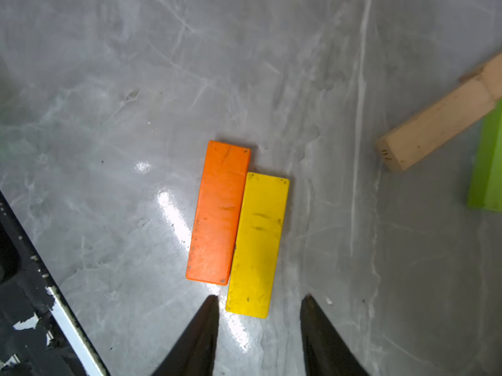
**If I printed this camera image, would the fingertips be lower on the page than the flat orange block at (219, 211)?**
Yes.

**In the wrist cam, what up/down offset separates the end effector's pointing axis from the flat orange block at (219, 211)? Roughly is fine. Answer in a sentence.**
Relative to where the jaws point in the wrist view, the flat orange block at (219, 211) is 0.01 m up.

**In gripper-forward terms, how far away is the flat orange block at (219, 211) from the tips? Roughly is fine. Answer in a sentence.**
Looking down the gripper's axis, the fingertips are behind the flat orange block at (219, 211) by 0.06 m.

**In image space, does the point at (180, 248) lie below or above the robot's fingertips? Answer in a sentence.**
The point at (180, 248) appears above the robot's fingertips in the picture.

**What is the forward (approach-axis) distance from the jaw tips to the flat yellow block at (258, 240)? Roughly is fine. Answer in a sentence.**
Counting only the direction the gripper points, the flat yellow block at (258, 240) is ahead of the jaw tips by 0.05 m.

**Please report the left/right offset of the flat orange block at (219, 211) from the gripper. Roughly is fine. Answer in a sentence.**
Relative to the jaws, the side-to-side position of the flat orange block at (219, 211) is 0.03 m left.

